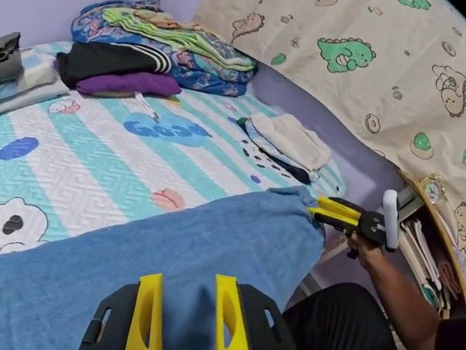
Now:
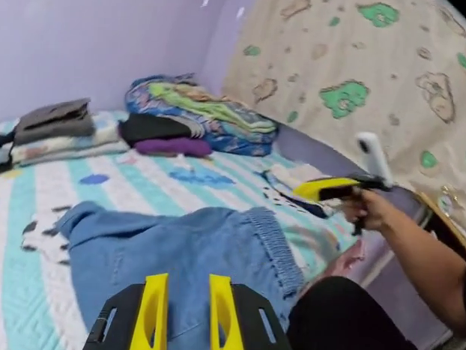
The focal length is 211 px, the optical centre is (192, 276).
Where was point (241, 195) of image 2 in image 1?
[220, 154]
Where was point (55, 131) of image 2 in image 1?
out of view
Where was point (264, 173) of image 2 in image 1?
[241, 121]
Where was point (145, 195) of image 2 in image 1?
[93, 166]
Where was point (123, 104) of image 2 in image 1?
[68, 33]
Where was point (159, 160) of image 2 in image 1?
[111, 103]
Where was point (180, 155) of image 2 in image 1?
[138, 95]
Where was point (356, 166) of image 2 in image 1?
[343, 126]
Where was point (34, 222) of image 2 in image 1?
out of view
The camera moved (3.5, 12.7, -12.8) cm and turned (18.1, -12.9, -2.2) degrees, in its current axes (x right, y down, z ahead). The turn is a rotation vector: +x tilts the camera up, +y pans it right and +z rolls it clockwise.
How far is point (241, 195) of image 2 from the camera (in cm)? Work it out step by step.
Match in image 1: (220, 154)
Lens distortion: too large to triangulate
Depth by eye: about 67.1 cm
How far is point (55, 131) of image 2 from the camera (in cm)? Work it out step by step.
Match in image 1: out of view, so can't triangulate
Depth by eye: about 49.0 cm
